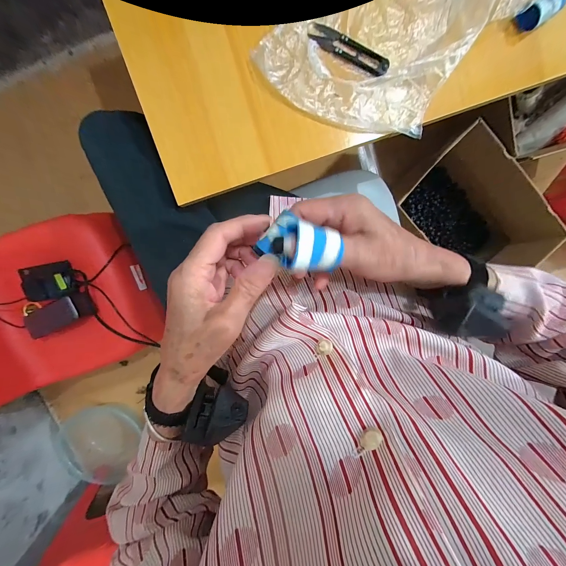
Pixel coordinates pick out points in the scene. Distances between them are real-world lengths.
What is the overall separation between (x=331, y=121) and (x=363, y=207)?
0.20m

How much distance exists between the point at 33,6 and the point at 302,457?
1.15 metres

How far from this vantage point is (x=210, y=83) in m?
0.32

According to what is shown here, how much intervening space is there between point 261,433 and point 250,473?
24 millimetres

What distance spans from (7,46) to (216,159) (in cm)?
89.8

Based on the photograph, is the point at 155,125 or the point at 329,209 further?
the point at 155,125

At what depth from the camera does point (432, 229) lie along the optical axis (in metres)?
0.78

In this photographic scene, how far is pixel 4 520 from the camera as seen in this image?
0.70 meters

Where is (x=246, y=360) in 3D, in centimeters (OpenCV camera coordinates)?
(-3.4, 7.1, 22.9)

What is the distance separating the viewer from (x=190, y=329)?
16.9cm

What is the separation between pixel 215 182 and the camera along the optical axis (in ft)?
1.08

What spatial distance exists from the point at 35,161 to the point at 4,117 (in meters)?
0.13

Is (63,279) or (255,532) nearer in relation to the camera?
(255,532)

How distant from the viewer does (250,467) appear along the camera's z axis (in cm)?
17.2

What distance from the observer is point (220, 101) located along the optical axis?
32.0 cm

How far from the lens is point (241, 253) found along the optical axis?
0.733 feet

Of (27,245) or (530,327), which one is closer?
(530,327)

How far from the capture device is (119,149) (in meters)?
0.35

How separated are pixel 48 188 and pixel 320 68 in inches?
40.80

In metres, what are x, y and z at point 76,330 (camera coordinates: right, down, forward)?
(-0.534, 0.122, 0.650)

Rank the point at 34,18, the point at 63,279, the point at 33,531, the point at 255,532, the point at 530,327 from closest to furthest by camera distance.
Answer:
the point at 255,532
the point at 530,327
the point at 63,279
the point at 34,18
the point at 33,531

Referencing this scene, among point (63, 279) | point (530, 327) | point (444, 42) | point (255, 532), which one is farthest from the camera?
point (63, 279)

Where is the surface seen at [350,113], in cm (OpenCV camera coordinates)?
(8.4, -21.2, 31.4)
